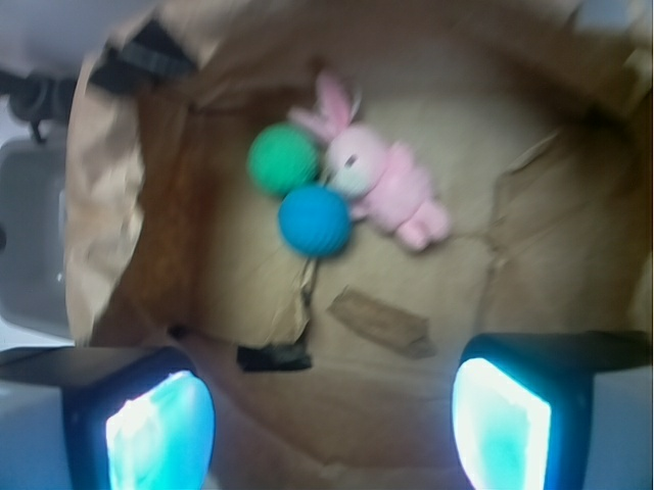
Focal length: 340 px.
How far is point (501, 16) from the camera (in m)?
0.12
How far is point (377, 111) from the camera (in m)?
0.20
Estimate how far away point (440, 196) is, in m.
0.20
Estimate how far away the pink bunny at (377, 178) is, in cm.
18.5
